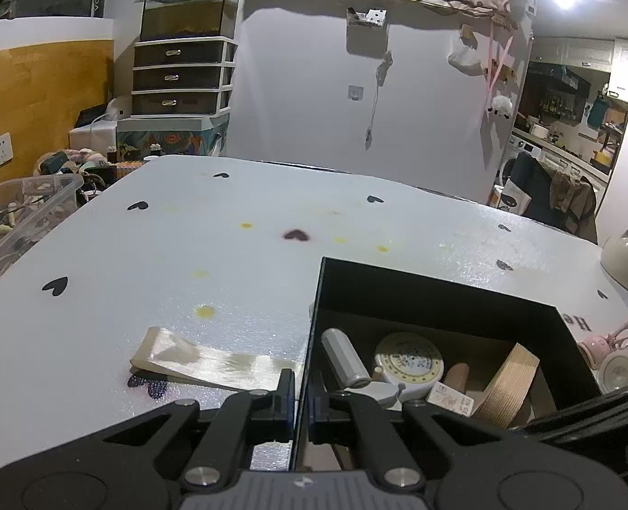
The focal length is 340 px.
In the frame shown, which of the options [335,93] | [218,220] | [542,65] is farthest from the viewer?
[542,65]

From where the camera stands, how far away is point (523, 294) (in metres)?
0.372

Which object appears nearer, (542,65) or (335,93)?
(335,93)

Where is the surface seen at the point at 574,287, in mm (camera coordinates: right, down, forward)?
(419, 36, 424)

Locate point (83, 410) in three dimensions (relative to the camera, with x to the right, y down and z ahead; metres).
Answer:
(-0.149, 0.095, 0.163)

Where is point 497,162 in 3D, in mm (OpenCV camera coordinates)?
(787, -423, 1278)

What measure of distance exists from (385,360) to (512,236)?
1.487ft

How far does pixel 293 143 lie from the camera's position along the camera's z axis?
130.8 cm

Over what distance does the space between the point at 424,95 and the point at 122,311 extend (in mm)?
1297

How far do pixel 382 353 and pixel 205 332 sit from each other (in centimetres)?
13.3

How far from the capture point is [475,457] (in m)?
0.058

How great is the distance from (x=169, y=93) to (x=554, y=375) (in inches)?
48.47

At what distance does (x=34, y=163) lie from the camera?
2.635 ft

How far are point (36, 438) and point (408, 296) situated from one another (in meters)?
0.275

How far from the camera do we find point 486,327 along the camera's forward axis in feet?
0.798

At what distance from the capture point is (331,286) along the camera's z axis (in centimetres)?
23.6

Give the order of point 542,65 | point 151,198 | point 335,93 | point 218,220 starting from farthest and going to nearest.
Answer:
point 542,65, point 335,93, point 151,198, point 218,220

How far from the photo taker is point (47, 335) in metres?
0.206

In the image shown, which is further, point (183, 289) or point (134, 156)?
point (134, 156)

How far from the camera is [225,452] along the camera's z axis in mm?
63

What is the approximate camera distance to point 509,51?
1.018 metres

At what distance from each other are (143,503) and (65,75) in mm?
1360

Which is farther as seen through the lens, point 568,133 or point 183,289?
point 568,133
